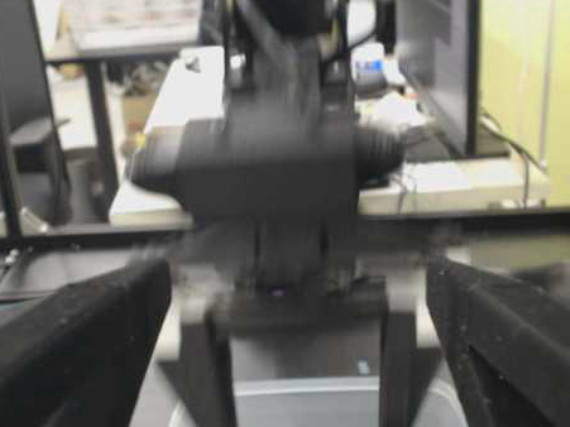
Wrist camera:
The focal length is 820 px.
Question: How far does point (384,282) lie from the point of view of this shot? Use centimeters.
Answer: It's 30.4 cm away.

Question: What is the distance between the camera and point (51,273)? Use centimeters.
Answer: Estimated at 90.8 cm.

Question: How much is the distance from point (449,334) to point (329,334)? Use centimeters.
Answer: About 56.2 cm apart.

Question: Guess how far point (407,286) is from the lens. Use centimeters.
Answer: 29.9 cm, roughly.

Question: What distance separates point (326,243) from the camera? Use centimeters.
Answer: The camera is 31.8 cm from point (326,243).

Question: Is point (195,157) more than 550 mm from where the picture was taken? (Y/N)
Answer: N

